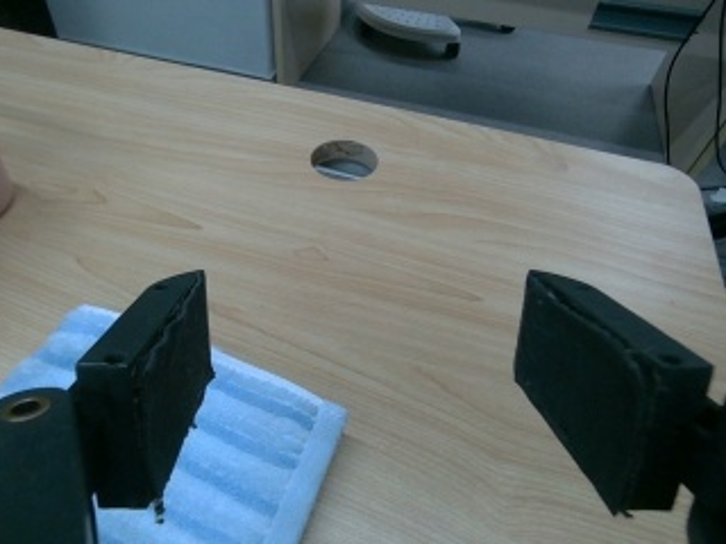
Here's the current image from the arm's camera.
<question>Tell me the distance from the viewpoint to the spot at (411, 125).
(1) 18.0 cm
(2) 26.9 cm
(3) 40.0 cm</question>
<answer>3</answer>
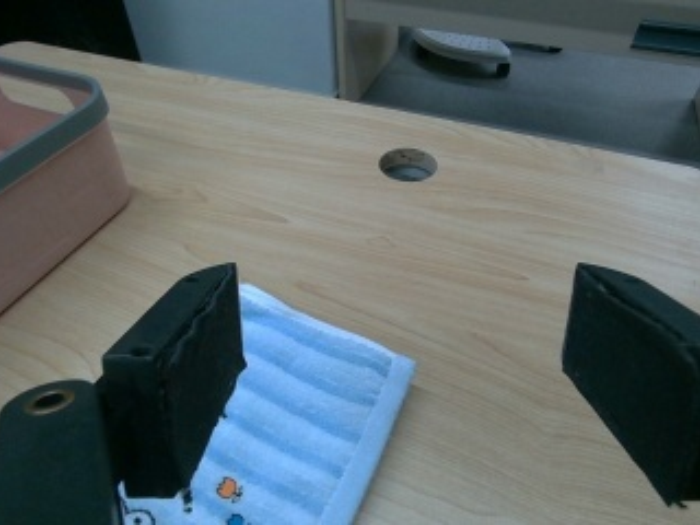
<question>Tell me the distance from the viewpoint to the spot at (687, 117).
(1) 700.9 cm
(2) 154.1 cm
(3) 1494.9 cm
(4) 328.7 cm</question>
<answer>2</answer>
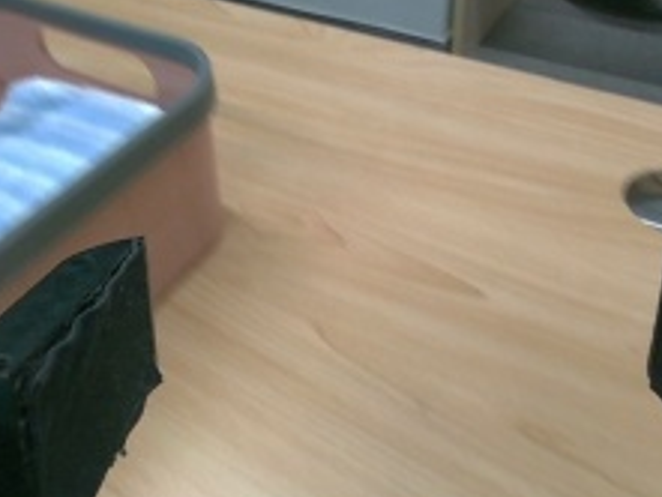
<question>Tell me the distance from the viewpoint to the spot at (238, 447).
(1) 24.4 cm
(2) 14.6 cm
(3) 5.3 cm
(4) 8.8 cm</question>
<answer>1</answer>
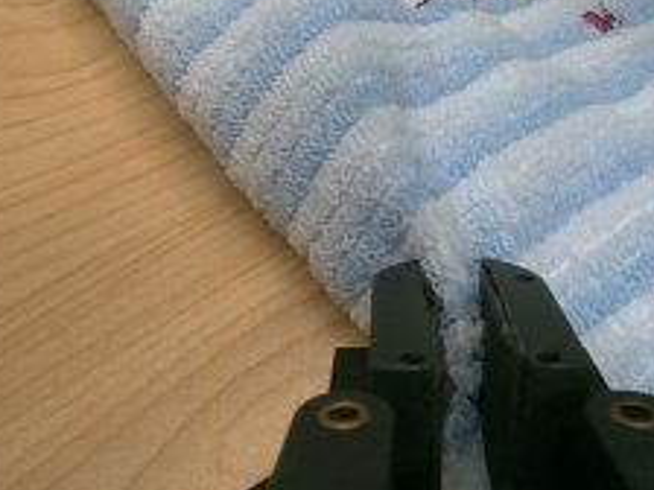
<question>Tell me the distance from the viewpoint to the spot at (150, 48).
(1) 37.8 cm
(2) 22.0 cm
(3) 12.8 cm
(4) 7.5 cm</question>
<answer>3</answer>
